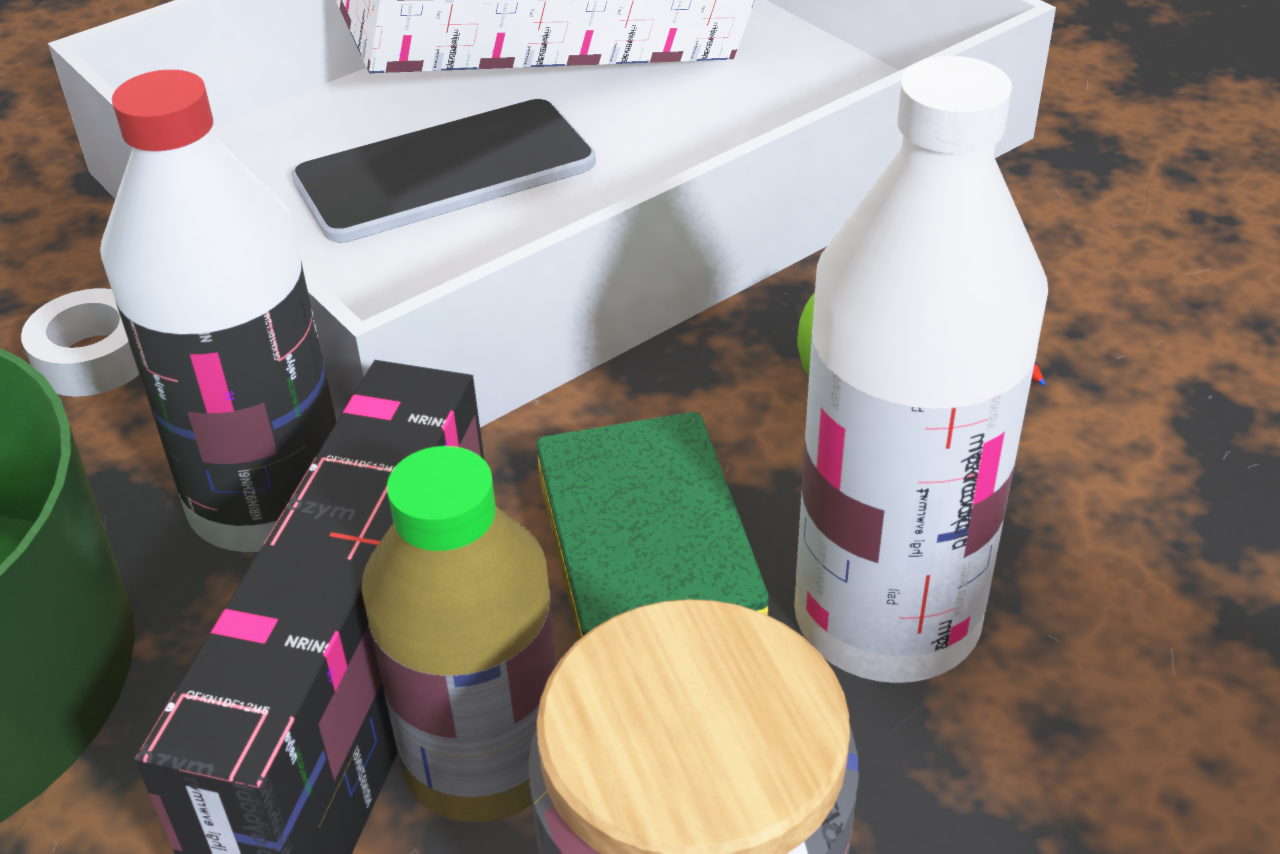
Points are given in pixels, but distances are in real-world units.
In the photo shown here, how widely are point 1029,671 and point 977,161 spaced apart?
20.8 cm

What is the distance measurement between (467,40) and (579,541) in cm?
33.1

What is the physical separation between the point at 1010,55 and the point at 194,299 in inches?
17.02

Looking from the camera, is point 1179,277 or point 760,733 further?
point 1179,277

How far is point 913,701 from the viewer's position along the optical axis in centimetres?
53.6

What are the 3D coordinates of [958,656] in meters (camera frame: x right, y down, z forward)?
(0.114, 0.082, 0.544)

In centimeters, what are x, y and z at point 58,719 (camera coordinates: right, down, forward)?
(-19.6, 9.8, 51.0)

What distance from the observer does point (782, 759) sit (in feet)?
1.266

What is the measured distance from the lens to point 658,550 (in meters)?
0.559

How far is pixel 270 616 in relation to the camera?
45.9cm

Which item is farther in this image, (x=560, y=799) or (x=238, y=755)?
(x=238, y=755)

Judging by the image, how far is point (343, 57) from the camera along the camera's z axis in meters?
0.857

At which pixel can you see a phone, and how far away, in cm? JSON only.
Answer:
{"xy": [440, 169], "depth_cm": 77.5}

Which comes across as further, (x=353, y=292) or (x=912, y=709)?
(x=353, y=292)

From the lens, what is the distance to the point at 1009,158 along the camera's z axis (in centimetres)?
78.9

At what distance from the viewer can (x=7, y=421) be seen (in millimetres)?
568

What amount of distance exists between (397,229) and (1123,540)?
37.6cm

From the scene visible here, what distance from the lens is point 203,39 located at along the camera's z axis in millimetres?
796
